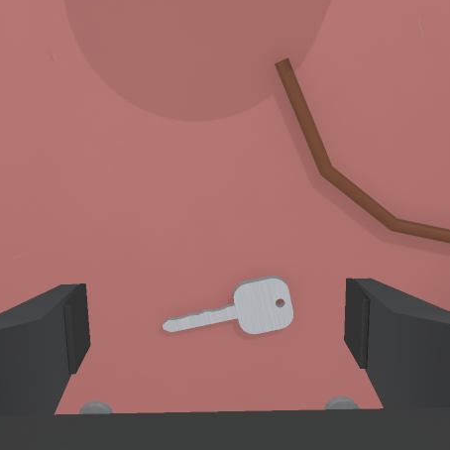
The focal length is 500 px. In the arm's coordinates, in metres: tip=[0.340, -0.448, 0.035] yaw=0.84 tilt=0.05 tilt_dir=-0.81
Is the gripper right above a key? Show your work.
Key: at (246, 308)
Spot straight below the gripper: (215, 231)
Error right in the picture ≈ 0.012 m
Error up in the picture ≈ -0.033 m
Picture right, in the arm's axes = (cos(yaw), sin(yaw)) = (cos(0.84), sin(0.84)) = (0.667, 0.745)
Picture up, in the arm's axes = (-sin(yaw), cos(yaw)) = (-0.745, 0.667)
Move = error right × picture right + error up × picture up = 0.012 × (0.667, 0.745) + (-0.033) × (-0.745, 0.667) = (0.033, -0.013) m
New position = tip + move = (0.340, -0.448) + (0.033, -0.013) = (0.373, -0.461) m
Distance to move = √(0.033² + (-0.013)²) = 0.035 m
Lined up (within 0.02 m)? 0.035 ≥ 0.02, so no
